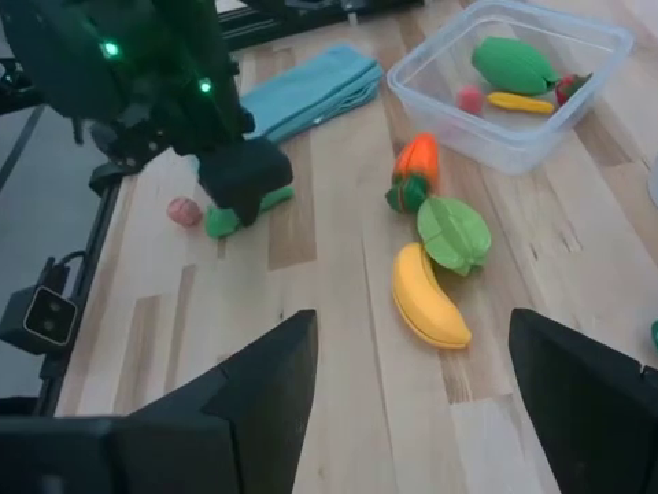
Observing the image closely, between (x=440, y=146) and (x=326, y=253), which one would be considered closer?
(x=326, y=253)

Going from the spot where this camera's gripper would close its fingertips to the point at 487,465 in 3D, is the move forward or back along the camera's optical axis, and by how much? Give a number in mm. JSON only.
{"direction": "forward", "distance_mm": 165}

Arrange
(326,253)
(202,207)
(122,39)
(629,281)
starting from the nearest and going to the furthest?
1. (122,39)
2. (629,281)
3. (326,253)
4. (202,207)

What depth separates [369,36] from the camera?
596mm

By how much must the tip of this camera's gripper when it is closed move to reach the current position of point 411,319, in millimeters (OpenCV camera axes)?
(39, 33, 214)

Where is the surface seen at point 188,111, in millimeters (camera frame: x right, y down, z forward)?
(-101, -98, 337)

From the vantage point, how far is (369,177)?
445 mm

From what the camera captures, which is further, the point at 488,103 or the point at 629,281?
the point at 488,103

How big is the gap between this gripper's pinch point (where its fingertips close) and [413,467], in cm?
22.0

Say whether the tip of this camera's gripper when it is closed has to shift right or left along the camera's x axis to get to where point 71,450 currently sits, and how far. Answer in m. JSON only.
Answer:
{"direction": "left", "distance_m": 0.042}

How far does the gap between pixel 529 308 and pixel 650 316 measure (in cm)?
8.2

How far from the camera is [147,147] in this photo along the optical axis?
13.28 inches

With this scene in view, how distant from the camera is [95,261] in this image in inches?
18.98

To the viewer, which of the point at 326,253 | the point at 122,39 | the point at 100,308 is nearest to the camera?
the point at 122,39

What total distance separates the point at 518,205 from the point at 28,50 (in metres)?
0.357

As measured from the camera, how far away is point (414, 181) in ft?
1.251

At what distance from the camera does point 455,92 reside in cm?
48.3

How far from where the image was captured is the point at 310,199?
1.477 ft

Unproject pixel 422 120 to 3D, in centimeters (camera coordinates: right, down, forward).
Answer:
(9.3, -12.5, 43.1)

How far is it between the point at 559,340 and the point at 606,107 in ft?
1.417

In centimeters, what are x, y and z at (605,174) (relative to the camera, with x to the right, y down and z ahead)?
(24.4, -6.4, 37.0)

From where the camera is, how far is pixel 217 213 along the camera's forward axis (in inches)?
17.32

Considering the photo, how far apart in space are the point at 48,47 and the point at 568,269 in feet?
1.201

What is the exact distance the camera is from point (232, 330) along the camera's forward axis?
0.387m

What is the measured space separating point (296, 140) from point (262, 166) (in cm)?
19.5

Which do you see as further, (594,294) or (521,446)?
(594,294)

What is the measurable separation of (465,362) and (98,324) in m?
0.332
